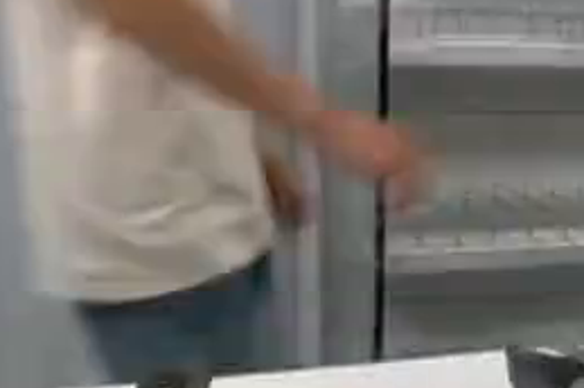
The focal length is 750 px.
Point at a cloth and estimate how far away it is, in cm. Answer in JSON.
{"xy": [190, 332], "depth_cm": 88.5}
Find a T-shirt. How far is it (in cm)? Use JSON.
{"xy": [149, 219], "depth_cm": 82.1}
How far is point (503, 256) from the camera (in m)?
1.341
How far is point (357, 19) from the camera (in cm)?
131.9
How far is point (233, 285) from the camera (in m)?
0.899
